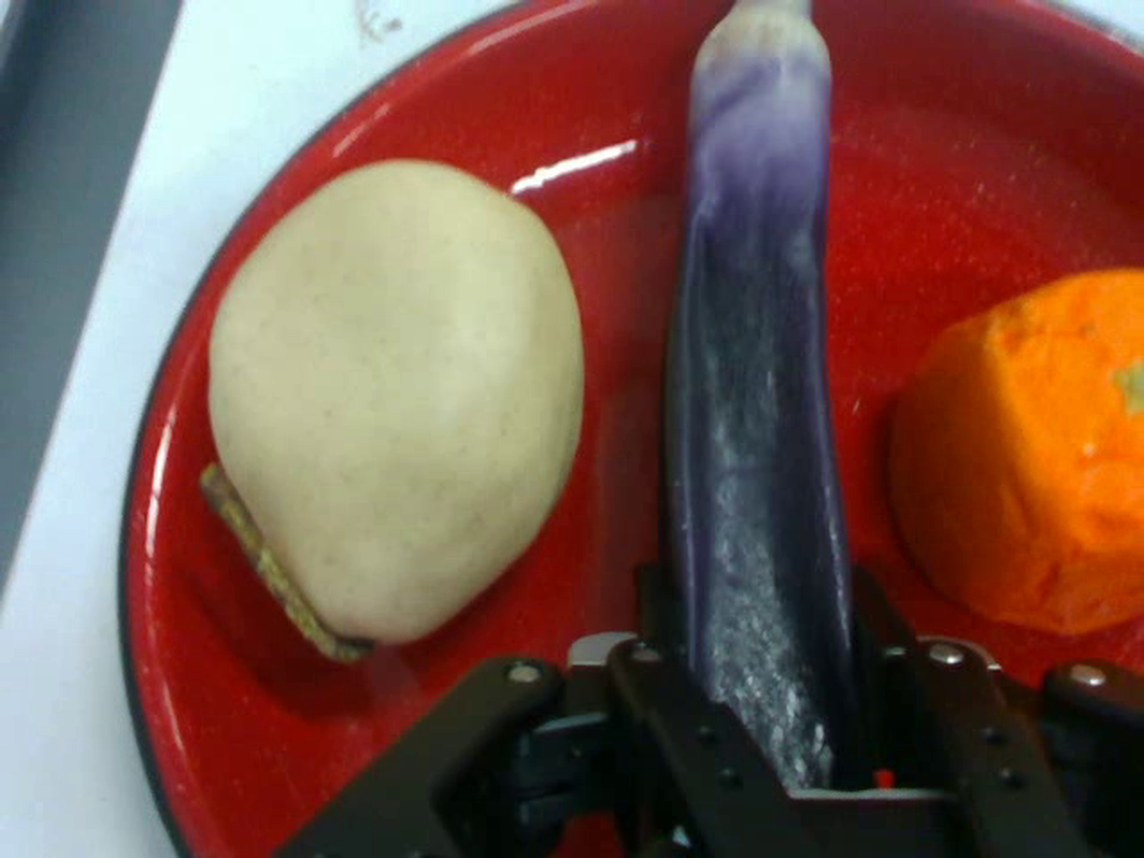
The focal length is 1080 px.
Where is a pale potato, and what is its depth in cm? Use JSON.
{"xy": [394, 395], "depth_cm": 18.3}
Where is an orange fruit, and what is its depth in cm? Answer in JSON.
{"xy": [1028, 447], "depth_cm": 17.4}
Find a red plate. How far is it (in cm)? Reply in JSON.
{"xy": [590, 215], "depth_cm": 25.9}
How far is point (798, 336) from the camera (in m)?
0.193
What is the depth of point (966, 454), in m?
0.188
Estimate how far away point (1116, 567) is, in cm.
17.6
